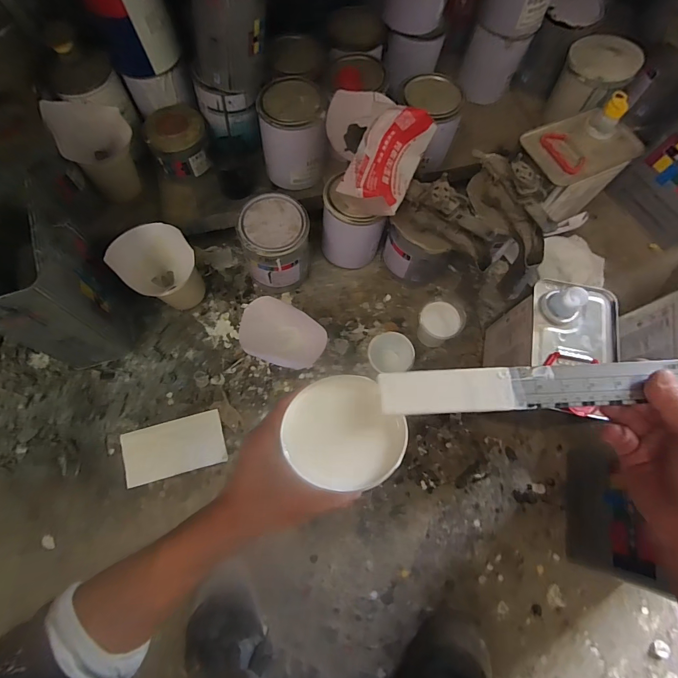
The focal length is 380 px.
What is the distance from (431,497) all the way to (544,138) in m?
0.581

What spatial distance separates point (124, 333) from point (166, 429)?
178mm

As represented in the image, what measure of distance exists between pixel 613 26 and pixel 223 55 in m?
0.853

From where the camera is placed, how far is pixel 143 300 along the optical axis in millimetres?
643

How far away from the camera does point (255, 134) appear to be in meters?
0.639

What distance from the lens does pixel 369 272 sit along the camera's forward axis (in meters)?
0.697

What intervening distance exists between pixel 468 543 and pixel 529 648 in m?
0.146

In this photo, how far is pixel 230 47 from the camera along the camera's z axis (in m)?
0.519

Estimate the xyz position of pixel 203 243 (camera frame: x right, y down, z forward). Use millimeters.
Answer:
(-250, -175, 688)

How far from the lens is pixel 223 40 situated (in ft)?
1.670

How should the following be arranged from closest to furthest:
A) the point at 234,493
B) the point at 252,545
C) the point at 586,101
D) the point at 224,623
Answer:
the point at 234,493 → the point at 224,623 → the point at 252,545 → the point at 586,101

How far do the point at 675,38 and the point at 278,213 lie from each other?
0.729 metres

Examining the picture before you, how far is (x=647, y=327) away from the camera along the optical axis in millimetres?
600

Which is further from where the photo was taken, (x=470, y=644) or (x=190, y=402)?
(x=190, y=402)

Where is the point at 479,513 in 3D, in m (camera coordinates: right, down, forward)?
(0.208, 0.263, 0.586)

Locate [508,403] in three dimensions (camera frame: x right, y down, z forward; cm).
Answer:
(12.6, 4.8, 29.4)

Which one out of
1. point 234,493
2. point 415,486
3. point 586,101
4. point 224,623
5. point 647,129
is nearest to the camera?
point 234,493

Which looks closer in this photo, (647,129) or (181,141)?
(181,141)

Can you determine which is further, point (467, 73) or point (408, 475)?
point (467, 73)

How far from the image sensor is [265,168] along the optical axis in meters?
0.670

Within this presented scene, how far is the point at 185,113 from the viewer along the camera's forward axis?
611 millimetres

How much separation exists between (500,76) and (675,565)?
78.6cm

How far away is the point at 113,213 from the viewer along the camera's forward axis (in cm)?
66.7
